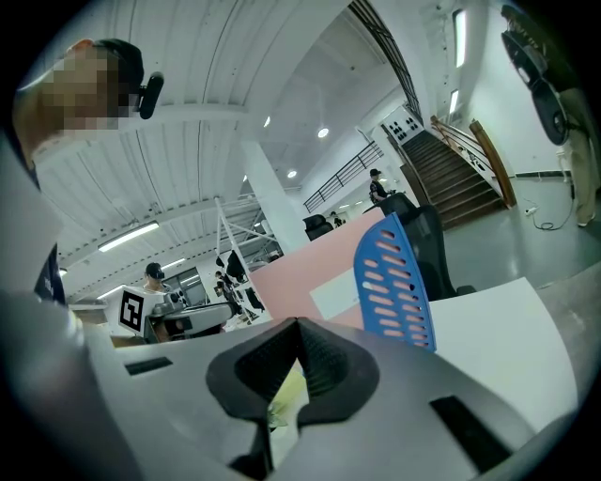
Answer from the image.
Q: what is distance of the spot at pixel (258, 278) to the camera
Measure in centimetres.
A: 20.8 centimetres or so.
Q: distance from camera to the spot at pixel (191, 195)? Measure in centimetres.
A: It's about 209.6 centimetres away.
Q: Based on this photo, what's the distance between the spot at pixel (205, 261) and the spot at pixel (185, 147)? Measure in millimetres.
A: That's roughly 4180 millimetres.
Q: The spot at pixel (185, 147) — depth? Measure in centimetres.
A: Roughly 126.5 centimetres.
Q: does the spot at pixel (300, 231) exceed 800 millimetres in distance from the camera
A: Yep.
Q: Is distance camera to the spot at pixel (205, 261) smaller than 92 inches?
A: Nope.
